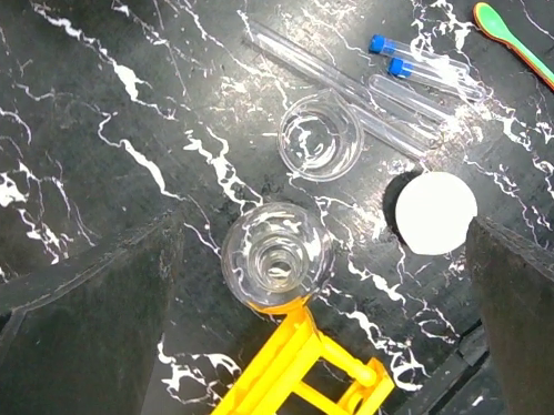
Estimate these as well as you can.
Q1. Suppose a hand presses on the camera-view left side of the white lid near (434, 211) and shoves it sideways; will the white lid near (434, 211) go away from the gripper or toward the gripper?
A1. away from the gripper

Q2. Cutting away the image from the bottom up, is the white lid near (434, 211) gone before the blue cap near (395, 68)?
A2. yes

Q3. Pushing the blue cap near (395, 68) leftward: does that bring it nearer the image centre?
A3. yes

